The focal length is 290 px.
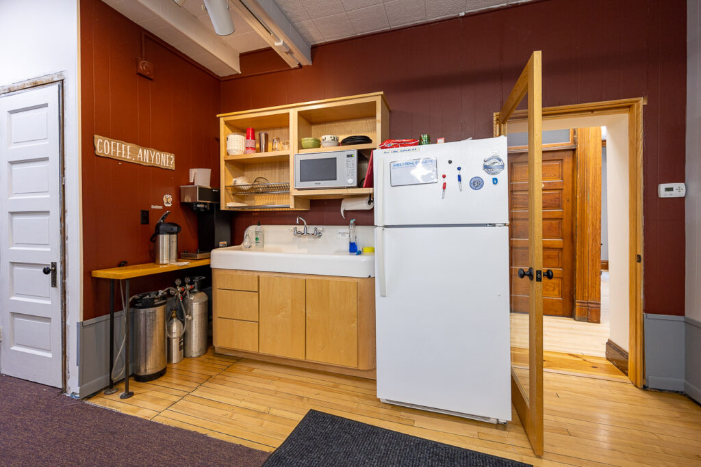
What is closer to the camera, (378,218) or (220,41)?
(378,218)

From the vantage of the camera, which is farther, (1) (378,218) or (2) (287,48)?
(2) (287,48)

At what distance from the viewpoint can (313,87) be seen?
9.64ft

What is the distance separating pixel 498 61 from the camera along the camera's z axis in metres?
2.44

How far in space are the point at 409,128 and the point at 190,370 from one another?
9.17ft

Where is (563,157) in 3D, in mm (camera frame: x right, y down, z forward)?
(2709, -965, 3748)

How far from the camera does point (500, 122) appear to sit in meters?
2.38

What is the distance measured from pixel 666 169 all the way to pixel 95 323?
4268 millimetres

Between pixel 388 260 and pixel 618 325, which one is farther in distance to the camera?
pixel 618 325

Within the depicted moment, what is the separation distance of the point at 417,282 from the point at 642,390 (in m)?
1.92

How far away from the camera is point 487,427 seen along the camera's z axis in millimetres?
1774

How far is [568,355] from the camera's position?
2.73 metres

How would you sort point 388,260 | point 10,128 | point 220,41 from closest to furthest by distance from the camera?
1. point 388,260
2. point 10,128
3. point 220,41

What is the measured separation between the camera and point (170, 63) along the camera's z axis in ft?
8.98

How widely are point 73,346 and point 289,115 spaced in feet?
7.98

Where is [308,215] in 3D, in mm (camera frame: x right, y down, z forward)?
(-422, -179, 2959)

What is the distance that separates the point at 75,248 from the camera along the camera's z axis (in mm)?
2045

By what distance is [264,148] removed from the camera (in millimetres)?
2928

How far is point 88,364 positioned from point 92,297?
1.50 ft

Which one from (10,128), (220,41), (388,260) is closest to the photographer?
(388,260)

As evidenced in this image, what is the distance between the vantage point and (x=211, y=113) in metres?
3.21

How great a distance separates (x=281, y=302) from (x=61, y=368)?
1583 millimetres

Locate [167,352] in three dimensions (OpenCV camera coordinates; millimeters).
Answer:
(-1599, 1040, 2576)
